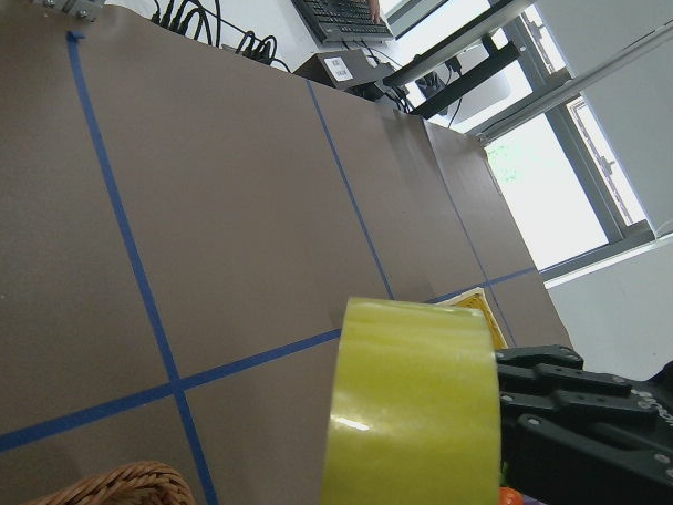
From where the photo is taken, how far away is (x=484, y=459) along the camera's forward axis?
16.0cm

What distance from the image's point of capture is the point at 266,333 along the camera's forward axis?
0.533 m

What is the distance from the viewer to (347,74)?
106.0 centimetres

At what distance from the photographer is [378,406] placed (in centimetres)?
16.4

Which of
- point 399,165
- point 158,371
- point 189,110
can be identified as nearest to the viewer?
point 158,371

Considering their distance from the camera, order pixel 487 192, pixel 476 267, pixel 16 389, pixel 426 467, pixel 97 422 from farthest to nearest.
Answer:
pixel 487 192, pixel 476 267, pixel 97 422, pixel 16 389, pixel 426 467

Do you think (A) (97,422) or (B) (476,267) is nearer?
(A) (97,422)

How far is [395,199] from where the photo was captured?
90.4 centimetres

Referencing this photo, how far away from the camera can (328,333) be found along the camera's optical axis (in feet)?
2.007

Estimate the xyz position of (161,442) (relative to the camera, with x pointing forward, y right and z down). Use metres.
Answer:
(0.398, -0.137, 0.148)

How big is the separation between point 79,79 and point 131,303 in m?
0.223

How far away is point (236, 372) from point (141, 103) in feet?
0.956

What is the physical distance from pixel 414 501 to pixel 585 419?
85 millimetres

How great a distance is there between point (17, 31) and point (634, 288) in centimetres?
248.0

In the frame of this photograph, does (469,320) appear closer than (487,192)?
Yes

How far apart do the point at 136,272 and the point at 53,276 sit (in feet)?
0.231

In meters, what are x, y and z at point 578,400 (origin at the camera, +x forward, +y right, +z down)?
(0.206, 0.097, 0.059)

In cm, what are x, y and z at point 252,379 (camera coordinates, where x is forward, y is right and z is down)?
(49.5, -8.1, 12.3)

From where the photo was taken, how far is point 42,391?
0.348m

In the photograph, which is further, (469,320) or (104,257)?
(104,257)

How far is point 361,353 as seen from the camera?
0.172 m

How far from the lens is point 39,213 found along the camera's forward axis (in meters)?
0.398

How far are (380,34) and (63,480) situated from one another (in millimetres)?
1379
